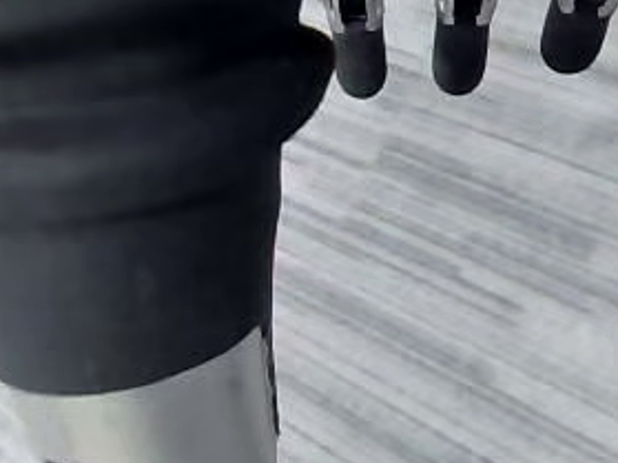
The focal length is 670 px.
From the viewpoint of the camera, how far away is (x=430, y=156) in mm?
662

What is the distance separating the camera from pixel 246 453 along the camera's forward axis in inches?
2.85

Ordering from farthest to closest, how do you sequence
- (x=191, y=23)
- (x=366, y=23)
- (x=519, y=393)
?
(x=519, y=393) > (x=366, y=23) > (x=191, y=23)

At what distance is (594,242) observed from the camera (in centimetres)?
57.0

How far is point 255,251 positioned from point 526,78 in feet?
2.055

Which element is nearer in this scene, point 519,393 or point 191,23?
point 191,23

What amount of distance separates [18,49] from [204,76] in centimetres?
1.3

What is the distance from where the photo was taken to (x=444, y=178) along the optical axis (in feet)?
2.131

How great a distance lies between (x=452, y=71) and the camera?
174 mm

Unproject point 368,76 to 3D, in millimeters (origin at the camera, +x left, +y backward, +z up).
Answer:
(-15, -169, 39)

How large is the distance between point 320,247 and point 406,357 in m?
0.149

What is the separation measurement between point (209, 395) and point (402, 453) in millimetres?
579

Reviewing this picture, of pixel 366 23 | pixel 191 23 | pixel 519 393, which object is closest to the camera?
pixel 191 23

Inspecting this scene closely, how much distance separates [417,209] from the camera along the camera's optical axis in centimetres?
65.6

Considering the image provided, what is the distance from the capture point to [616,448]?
20.71 inches

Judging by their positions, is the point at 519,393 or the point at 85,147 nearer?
the point at 85,147

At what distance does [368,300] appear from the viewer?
2.158ft

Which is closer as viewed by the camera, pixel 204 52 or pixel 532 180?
pixel 204 52

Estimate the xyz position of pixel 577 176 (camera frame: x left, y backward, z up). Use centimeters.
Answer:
(-24.4, -58.9, 5.1)

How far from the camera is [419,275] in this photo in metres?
0.639

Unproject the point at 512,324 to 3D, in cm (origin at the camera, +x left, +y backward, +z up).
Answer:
(-18.4, -58.7, -8.4)

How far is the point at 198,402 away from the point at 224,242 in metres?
0.016

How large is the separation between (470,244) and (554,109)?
0.151 m
